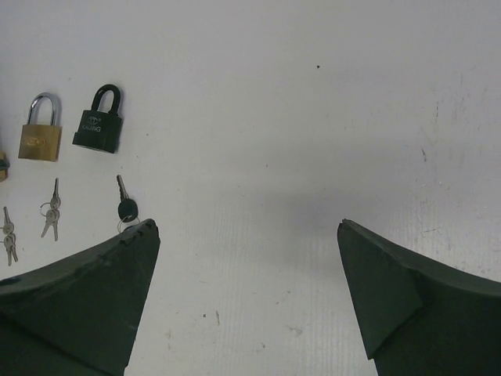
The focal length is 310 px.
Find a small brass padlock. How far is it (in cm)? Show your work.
Location: (41, 139)
Edge pixels: (37, 159), (46, 92)
Apparent size = √((46 − 37)² + (159 − 92)²) = 68 px
True size ≈ 10.0 cm
Distance from the camera = focal length × true size ÷ apparent size = 310 × 10.0 ÷ 68 = 45.6 cm
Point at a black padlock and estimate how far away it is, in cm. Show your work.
Location: (99, 128)
Edge pixels: (83, 112), (122, 121)
Apparent size = √((122 − 83)² + (121 − 112)²) = 40 px
True size ≈ 5.1 cm
Distance from the camera = focal length × true size ÷ apparent size = 310 × 5.1 ÷ 40 = 39.5 cm
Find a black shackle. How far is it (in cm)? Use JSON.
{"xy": [108, 88], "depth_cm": 39.6}
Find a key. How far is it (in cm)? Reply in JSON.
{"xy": [127, 207], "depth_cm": 37.5}
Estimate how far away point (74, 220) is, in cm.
41.1
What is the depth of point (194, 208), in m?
0.35
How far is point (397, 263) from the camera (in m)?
0.09
